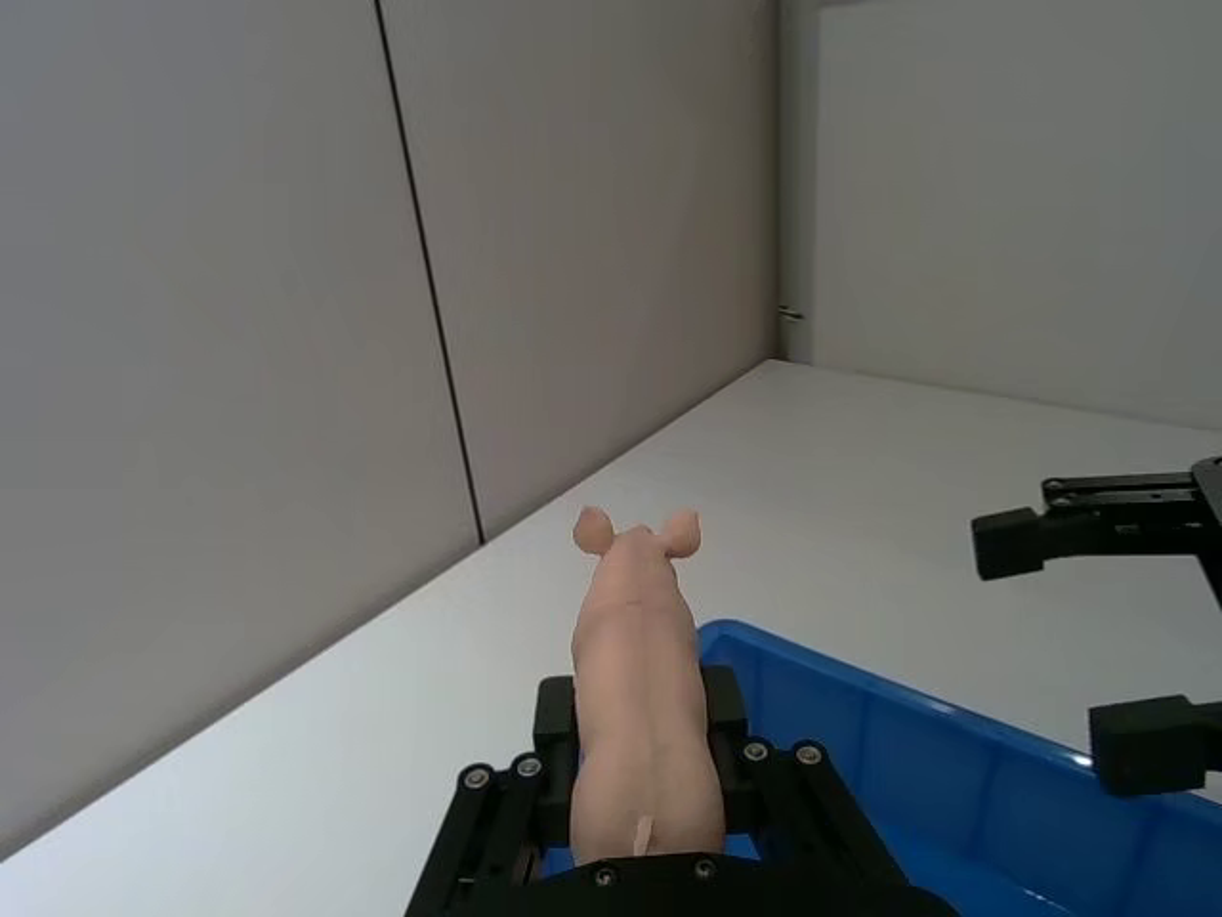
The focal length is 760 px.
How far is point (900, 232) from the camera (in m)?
0.680
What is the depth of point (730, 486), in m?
0.577
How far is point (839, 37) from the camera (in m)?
0.654
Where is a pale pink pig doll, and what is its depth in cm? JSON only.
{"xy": [646, 793], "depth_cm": 14.5}
